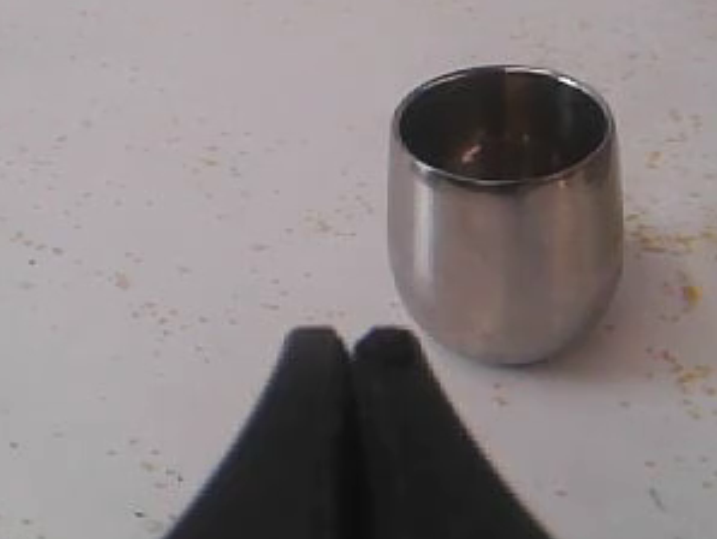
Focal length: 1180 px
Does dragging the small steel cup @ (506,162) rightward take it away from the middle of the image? Yes.
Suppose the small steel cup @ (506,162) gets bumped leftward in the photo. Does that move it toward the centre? Yes.
